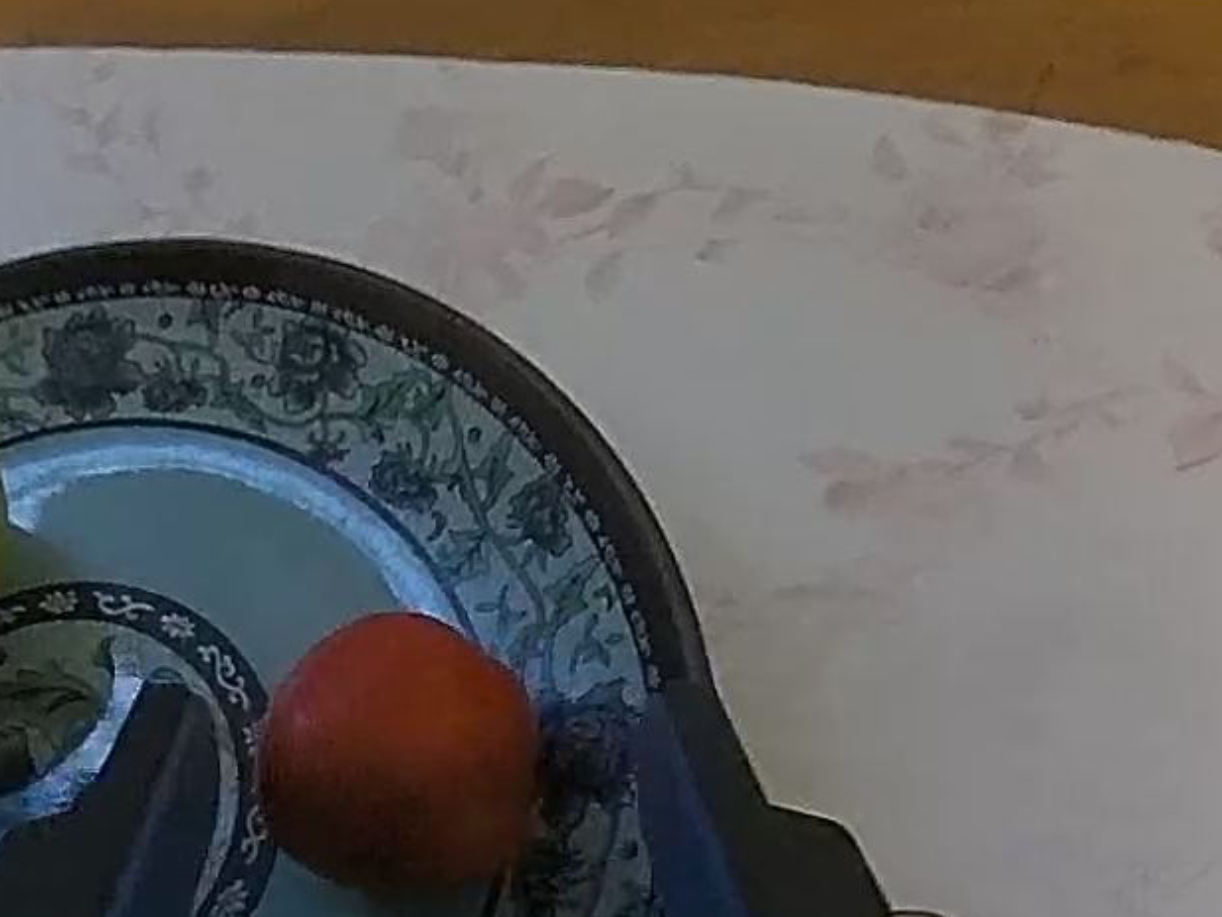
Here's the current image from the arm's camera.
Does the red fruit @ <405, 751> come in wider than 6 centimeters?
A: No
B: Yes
A
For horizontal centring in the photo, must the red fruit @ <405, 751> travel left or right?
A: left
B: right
B
